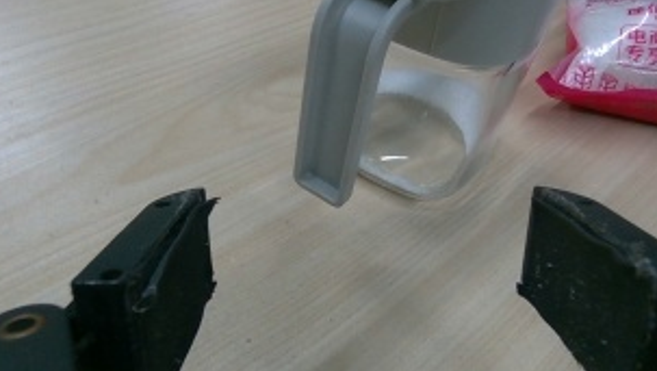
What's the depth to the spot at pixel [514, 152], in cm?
22.9 centimetres

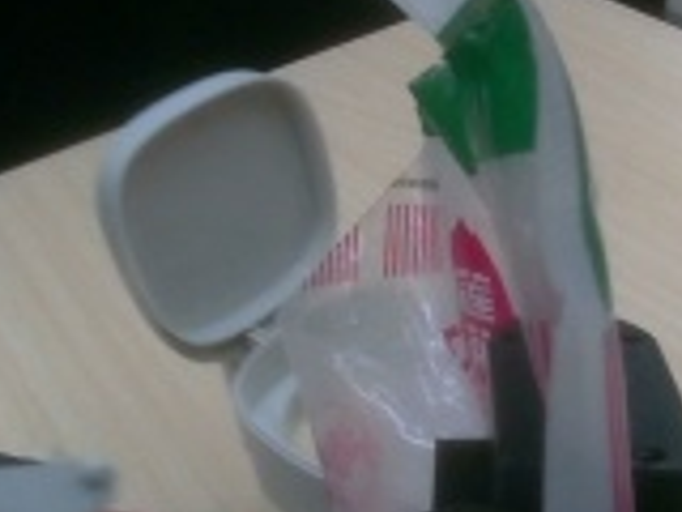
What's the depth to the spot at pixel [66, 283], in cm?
50.9 centimetres

